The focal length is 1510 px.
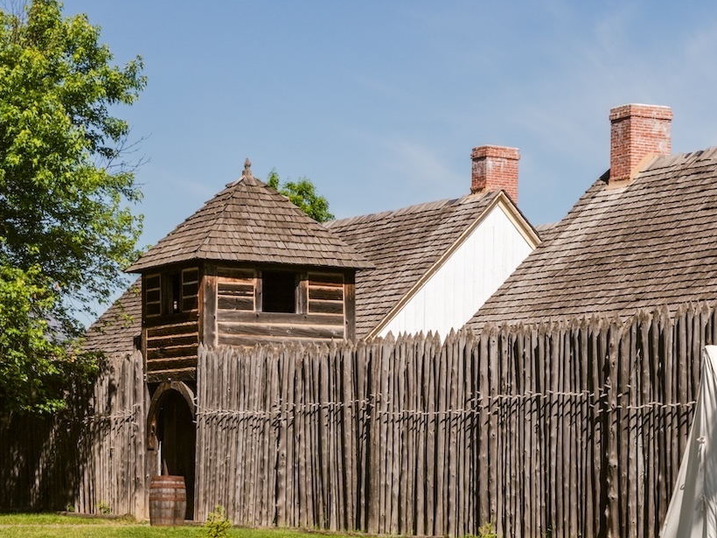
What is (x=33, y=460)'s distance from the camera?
28052 mm

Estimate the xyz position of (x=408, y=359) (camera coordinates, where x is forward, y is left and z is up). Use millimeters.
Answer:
(19783, -659, -1180)

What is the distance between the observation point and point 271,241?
25844 mm

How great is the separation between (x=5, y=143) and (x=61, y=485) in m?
6.17

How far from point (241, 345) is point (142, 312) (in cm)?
304

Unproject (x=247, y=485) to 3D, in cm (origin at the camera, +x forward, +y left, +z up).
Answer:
(2256, 166, -322)

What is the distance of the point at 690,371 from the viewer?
51.7 ft

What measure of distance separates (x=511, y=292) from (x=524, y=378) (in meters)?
7.51

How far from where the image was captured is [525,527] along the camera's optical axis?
17.8 m

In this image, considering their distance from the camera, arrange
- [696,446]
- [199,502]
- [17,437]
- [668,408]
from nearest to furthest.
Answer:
1. [696,446]
2. [668,408]
3. [199,502]
4. [17,437]

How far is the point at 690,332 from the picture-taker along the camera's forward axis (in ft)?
52.1

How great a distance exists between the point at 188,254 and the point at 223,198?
165 centimetres

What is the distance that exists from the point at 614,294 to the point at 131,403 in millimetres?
8417

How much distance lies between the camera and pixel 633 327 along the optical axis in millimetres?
16548

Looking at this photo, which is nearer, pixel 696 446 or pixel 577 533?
pixel 696 446

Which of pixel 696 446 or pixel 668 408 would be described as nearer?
pixel 696 446

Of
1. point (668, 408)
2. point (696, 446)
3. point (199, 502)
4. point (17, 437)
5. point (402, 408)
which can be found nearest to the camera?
point (696, 446)

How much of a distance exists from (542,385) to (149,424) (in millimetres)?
9560

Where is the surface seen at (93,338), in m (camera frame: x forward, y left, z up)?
(36.59, 6.31, -1.66)

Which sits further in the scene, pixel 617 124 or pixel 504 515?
pixel 617 124

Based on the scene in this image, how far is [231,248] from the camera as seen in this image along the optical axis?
25268 mm

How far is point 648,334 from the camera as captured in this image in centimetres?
1637

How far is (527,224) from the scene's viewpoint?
1269 inches
